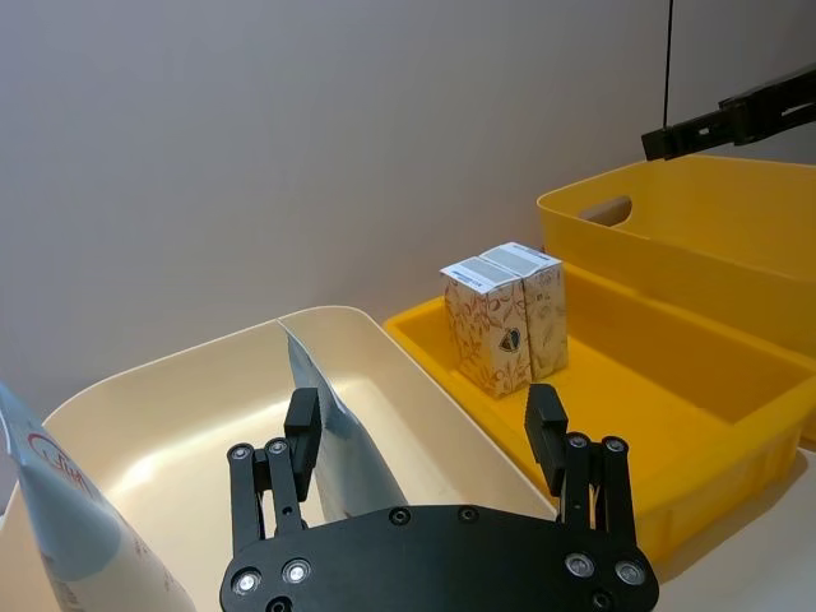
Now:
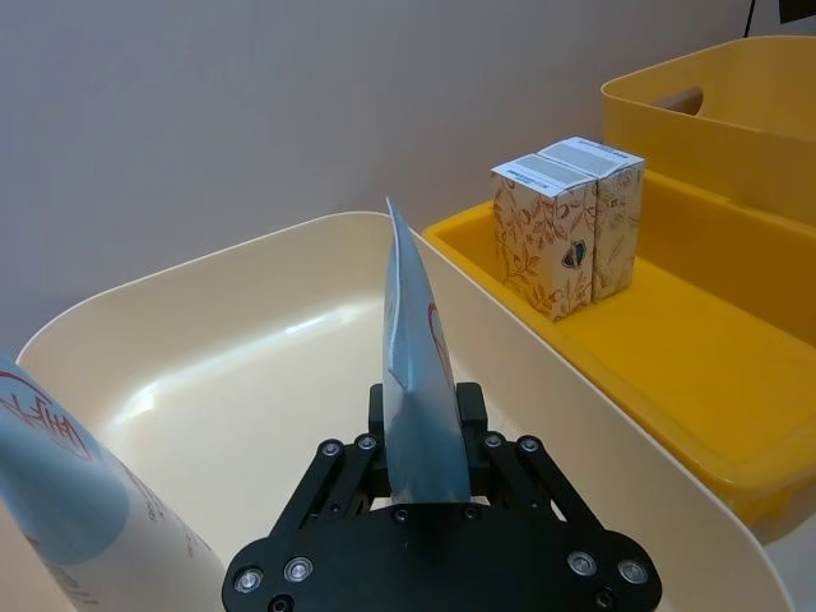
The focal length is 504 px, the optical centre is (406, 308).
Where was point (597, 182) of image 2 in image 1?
[522, 281]
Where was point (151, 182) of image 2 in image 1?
[158, 285]
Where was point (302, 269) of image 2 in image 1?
[284, 355]
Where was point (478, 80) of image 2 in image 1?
[432, 197]
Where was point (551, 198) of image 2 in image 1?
[483, 294]
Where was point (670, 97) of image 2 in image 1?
[600, 205]
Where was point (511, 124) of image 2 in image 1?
[464, 230]
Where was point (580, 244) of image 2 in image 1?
[514, 331]
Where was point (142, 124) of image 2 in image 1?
[154, 240]
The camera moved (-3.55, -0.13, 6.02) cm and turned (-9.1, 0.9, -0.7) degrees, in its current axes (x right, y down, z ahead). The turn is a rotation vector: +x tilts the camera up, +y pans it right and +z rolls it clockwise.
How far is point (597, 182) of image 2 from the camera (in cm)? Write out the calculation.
Match in image 1: (522, 281)
Lens distortion: small
Corrected for the turn = (522, 281) rotated by (9.1, -0.9, 0.7) degrees = (517, 201)
Parallax in x = 517 - 597 = -80 px
Pixels from centre = 517 - 406 = 111 px
Depth = (focal length * move right - pixels from centre * move ahead) / parallax = (504 * (-3.55) - 111 * 6.02) / (-80) = (-1789.2 - 668.22) / (-80) = -2457.42 / (-80) = 30.7 cm
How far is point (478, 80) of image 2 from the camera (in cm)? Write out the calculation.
Match in image 1: (432, 197)
Lens distortion: small
Corrected for the turn = (432, 197) rotated by (9.1, -0.9, 0.7) degrees = (427, 110)
Parallax in x = 427 - 478 = -51 px
Pixels from centre = 427 - 406 = 21 px
Depth = (focal length * move right - pixels from centre * move ahead) / parallax = (504 * (-3.55) - 21 * 6.02) / (-51) = (-1789.2 - 126.42) / (-51) = -1915.62 / (-51) = 37.6 cm
